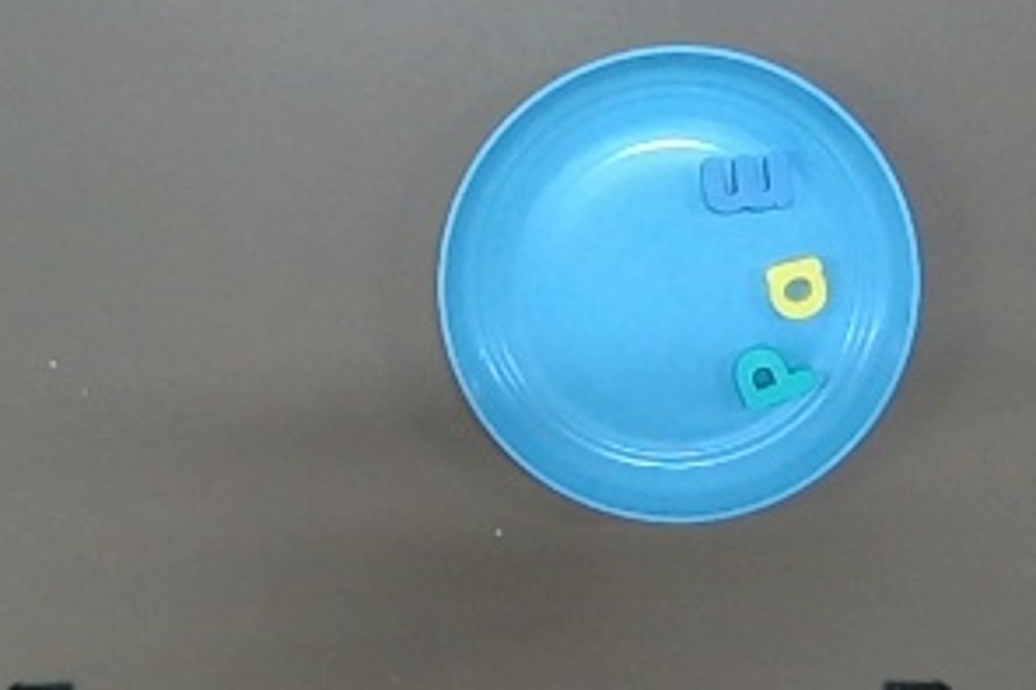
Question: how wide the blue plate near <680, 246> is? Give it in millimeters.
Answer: 198 mm

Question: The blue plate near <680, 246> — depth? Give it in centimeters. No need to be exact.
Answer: 57 cm

